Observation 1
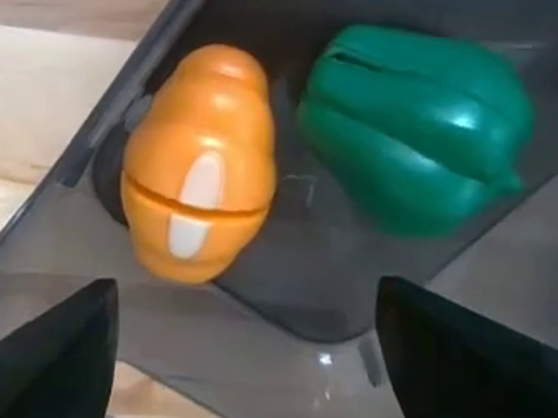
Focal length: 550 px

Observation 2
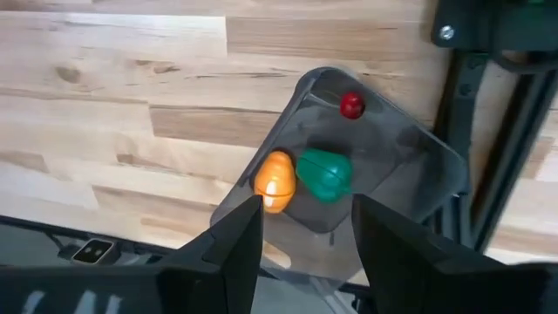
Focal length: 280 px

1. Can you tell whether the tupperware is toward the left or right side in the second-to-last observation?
Left
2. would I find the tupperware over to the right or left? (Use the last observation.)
Right
